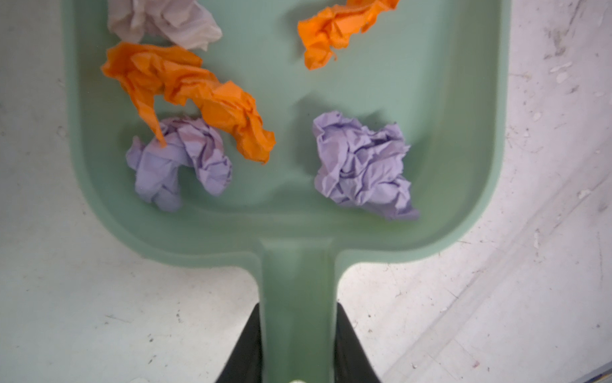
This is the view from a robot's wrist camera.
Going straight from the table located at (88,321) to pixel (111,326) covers 1.1 centimeters.
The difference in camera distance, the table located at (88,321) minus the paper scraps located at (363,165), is 2.8 centimeters.
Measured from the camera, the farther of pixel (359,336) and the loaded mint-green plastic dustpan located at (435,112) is pixel (359,336).
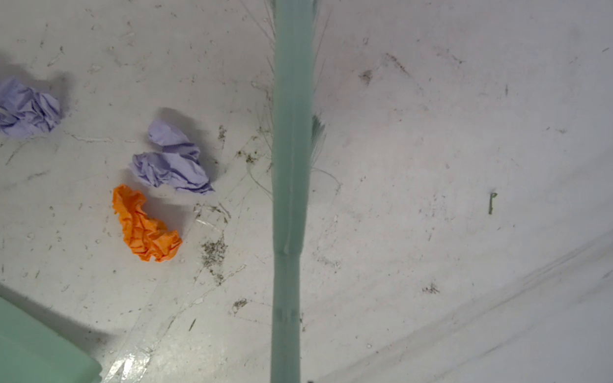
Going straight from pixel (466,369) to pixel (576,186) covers 15.5 centimeters.
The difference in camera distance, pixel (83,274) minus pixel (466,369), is -7.8 centimeters.
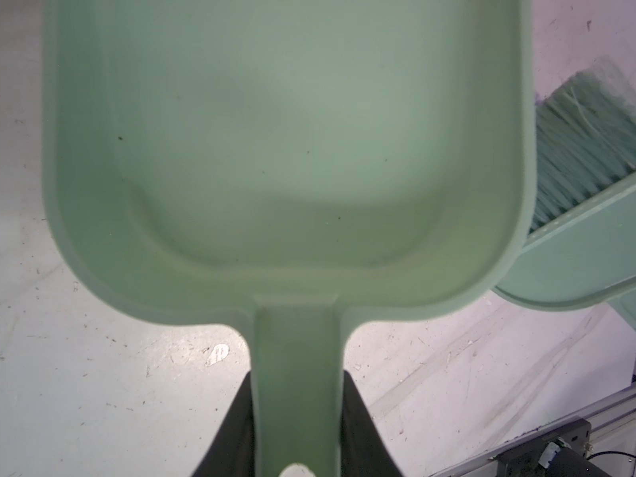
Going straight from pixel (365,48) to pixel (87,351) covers 21.7 centimeters.
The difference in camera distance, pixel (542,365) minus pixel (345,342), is 30.9 centimeters.
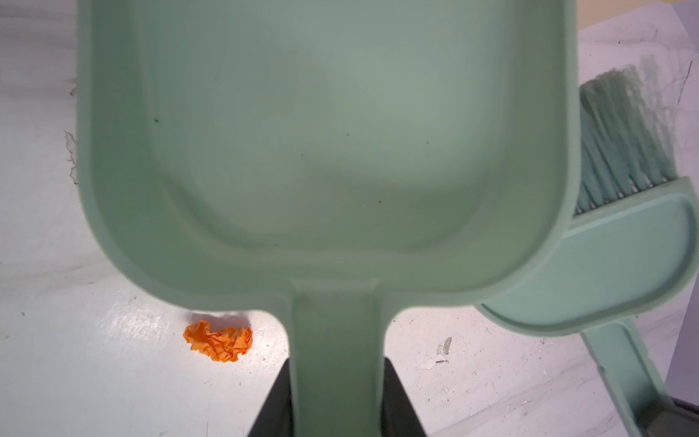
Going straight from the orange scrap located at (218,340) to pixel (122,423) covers 8.0 centimeters.
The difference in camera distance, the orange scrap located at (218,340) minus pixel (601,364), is 4.5 centimeters.
